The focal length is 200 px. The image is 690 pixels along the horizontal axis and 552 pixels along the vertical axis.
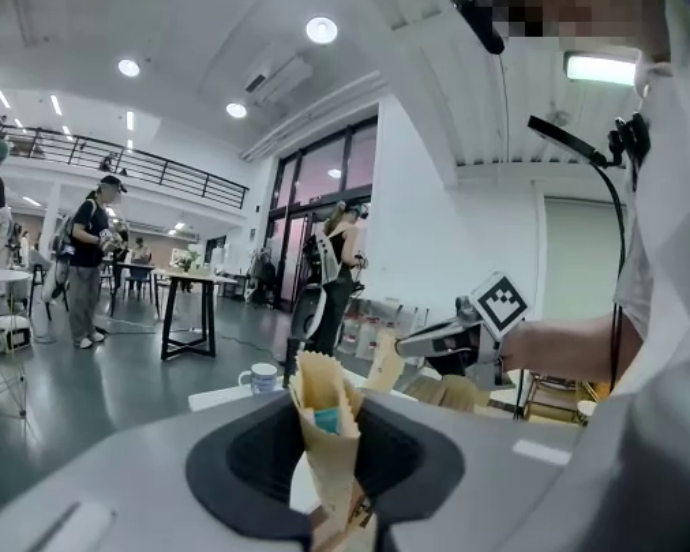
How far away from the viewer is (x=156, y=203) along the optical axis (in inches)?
161.80

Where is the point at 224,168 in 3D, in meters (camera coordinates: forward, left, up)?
(5.520, 3.733, 3.514)

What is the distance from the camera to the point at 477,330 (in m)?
0.243

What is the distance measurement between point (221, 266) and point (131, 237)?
12.994 feet

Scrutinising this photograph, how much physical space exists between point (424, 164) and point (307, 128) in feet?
11.516

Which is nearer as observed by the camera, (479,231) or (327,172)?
(479,231)

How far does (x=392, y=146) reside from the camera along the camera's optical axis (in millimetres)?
3206

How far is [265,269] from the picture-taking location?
4.818m

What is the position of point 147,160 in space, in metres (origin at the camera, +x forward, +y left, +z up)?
(3.760, 5.238, 3.331)

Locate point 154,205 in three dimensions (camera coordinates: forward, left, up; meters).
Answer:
(4.142, 5.113, 2.064)

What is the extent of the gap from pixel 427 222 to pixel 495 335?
9.301 ft

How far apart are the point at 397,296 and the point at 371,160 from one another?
2.807m

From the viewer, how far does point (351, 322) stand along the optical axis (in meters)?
2.792

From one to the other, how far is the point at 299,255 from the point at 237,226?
10.116 ft

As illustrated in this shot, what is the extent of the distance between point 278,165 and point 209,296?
5.572m

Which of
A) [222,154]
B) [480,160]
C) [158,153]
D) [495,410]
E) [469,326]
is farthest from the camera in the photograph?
[222,154]

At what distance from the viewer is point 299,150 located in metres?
5.256

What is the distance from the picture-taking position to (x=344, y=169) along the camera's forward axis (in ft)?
13.869

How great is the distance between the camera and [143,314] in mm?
2167

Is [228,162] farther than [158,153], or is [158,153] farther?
[228,162]

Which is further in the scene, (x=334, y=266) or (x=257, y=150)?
(x=257, y=150)

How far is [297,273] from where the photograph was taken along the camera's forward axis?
4693 millimetres

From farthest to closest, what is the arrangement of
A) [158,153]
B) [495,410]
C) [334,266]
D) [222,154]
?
[222,154]
[158,153]
[495,410]
[334,266]
